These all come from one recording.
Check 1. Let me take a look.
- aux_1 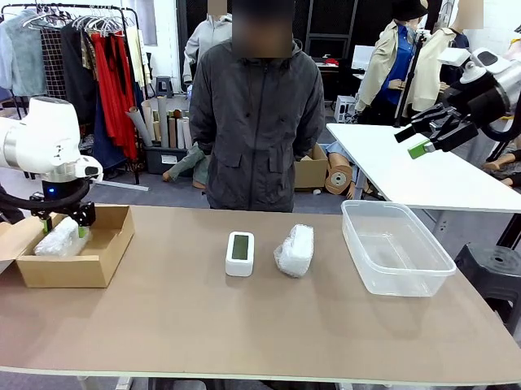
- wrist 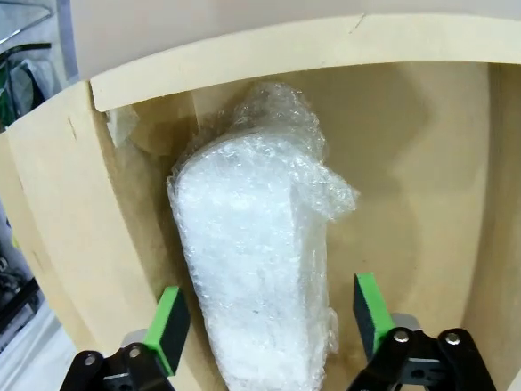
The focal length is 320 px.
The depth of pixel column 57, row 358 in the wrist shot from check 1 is 42 inches.
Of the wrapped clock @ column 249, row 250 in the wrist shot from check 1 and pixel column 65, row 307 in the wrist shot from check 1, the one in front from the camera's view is the wrapped clock @ column 249, row 250 in the wrist shot from check 1.
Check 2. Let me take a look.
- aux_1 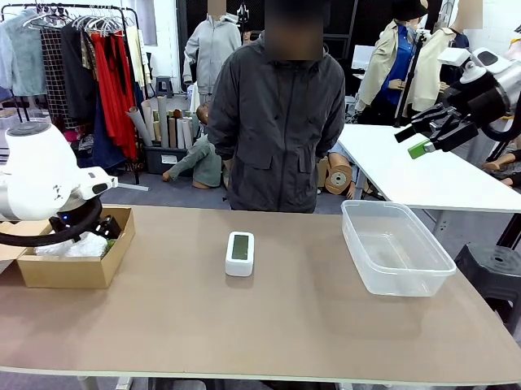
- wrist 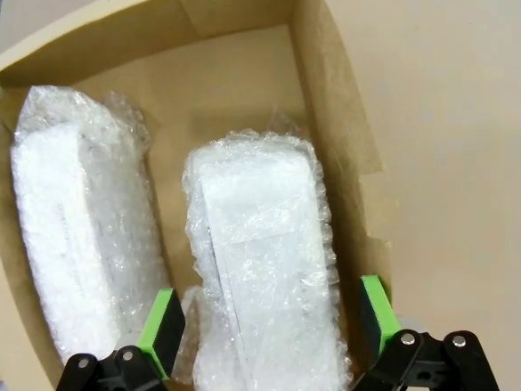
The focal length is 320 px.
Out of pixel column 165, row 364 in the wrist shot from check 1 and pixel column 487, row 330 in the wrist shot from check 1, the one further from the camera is pixel column 487, row 330 in the wrist shot from check 1.
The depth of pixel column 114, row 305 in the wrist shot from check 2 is 6 inches.
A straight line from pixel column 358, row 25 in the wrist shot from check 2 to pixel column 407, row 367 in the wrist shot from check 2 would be 8 inches long.
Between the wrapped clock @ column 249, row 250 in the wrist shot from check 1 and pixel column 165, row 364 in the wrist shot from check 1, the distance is 2 inches.
